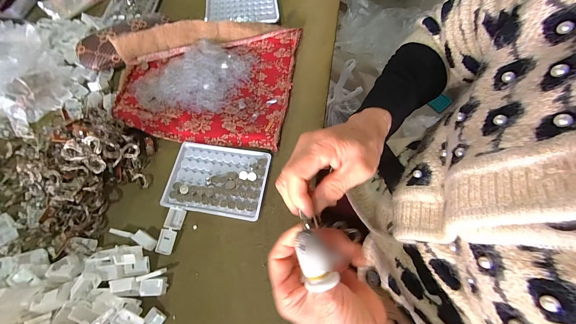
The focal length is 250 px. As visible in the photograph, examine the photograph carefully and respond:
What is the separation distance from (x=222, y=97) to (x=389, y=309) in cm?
37.8

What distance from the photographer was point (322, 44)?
0.444m

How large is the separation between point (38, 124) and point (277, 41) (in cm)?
39.3

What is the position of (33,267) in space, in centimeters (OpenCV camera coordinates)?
(-28.3, 11.7, 28.0)

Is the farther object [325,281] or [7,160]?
[7,160]

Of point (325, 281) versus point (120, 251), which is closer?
point (325, 281)

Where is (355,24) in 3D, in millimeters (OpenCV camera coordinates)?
(357, -729, 1337)

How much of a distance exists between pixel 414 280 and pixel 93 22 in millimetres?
656

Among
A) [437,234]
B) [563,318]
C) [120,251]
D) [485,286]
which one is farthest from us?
[120,251]

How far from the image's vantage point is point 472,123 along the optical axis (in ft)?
0.669

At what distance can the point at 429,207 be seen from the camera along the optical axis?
0.787ft

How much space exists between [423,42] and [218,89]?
29.0 cm

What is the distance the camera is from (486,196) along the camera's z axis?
0.169 meters

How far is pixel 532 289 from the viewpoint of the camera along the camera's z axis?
6.02 inches

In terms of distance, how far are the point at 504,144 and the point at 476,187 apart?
3.4cm

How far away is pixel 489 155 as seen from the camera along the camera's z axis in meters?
0.176

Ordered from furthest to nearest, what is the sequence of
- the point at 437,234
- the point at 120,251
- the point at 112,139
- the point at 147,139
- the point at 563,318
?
1. the point at 147,139
2. the point at 112,139
3. the point at 120,251
4. the point at 437,234
5. the point at 563,318

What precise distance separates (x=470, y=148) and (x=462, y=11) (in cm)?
17.6

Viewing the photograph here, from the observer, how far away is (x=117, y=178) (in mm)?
346

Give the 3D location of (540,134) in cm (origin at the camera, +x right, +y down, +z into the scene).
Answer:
(16.0, -1.7, 15.9)

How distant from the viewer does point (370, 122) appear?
9.93 inches

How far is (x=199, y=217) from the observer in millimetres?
320

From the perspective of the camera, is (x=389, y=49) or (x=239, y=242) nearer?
(x=239, y=242)
